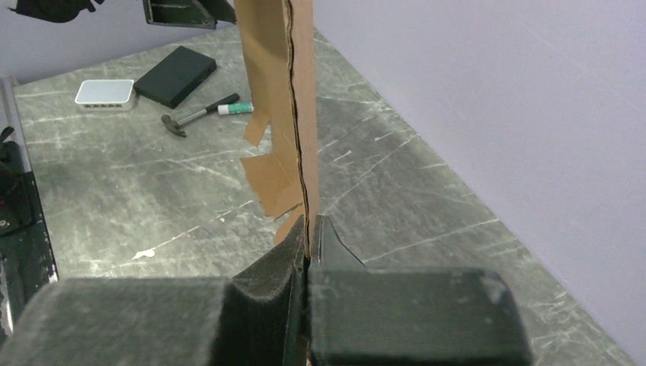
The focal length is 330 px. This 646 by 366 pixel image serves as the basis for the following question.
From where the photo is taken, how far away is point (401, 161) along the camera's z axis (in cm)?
69.2

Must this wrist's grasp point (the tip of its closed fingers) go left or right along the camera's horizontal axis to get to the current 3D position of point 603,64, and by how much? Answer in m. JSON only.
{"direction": "right", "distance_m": 0.343}

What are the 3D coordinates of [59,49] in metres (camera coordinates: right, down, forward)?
(-0.591, -0.289, 0.718)

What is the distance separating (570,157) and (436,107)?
261mm

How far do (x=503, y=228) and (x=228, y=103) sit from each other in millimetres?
621

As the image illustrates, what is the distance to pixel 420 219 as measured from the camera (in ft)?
2.04

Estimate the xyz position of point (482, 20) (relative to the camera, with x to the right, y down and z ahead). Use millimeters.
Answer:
(240, -251, 513)

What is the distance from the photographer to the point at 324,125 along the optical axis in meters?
0.72

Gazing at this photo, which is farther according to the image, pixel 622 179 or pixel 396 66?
pixel 396 66

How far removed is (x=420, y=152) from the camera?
0.71 meters

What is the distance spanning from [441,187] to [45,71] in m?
0.91

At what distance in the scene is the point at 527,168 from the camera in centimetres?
55.3

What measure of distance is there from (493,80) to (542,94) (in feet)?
0.27

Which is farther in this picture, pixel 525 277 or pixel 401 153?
pixel 401 153

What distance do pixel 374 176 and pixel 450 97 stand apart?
8.24 inches

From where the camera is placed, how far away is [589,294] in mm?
546

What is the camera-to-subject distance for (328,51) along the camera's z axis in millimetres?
860

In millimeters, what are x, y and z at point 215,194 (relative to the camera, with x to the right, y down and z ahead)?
(-209, 25, 610)

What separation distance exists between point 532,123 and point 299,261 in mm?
547

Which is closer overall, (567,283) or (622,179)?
(622,179)

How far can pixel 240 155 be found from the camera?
663 mm

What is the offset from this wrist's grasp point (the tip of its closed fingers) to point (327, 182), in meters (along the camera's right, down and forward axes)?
(0.004, -0.016, 0.498)

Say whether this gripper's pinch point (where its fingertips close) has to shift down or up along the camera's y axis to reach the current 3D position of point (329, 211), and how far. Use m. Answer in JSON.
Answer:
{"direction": "down", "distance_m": 0.037}

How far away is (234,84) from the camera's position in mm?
767

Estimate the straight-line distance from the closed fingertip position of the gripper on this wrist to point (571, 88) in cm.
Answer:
47.0

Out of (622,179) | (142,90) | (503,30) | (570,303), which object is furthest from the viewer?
(142,90)

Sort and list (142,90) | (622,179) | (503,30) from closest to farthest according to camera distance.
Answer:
1. (622,179)
2. (503,30)
3. (142,90)
